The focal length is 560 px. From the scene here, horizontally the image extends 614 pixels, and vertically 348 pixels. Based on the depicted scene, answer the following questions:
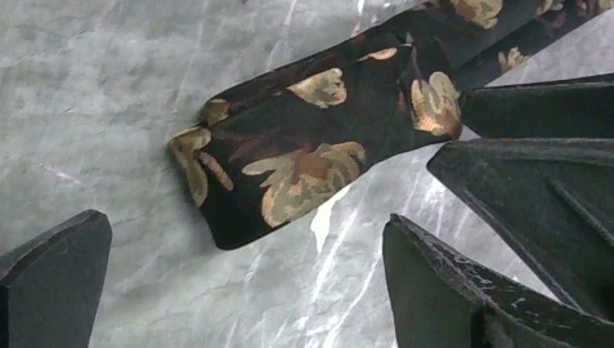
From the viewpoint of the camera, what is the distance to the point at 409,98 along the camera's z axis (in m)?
0.18

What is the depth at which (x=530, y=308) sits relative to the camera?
0.288ft

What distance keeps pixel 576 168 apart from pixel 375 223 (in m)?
0.09

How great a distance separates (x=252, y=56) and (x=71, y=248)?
0.09 m

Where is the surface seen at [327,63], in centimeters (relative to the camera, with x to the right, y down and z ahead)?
(0.6, -3.5, 17.8)

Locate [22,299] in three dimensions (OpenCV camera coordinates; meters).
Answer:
(-0.049, 0.022, 0.093)

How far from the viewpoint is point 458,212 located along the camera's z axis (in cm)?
28.4

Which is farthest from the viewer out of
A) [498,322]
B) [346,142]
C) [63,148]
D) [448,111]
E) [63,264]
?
[448,111]

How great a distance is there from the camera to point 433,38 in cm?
22.1

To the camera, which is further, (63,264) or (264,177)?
(264,177)

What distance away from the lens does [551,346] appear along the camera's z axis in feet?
0.22

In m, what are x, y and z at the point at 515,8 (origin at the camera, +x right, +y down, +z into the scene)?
(0.092, -0.074, 0.251)

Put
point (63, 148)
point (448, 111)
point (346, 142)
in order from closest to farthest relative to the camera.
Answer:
point (63, 148) < point (346, 142) < point (448, 111)

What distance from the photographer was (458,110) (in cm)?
19.2

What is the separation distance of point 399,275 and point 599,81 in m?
0.13

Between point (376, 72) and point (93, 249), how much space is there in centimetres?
9.6

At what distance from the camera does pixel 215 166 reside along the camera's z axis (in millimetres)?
150

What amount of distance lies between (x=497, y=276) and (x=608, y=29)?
32.6cm

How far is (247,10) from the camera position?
0.570 feet

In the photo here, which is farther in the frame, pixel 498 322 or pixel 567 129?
pixel 567 129

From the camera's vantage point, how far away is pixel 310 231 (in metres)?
0.21

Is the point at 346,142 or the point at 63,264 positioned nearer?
the point at 63,264

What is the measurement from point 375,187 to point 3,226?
145mm
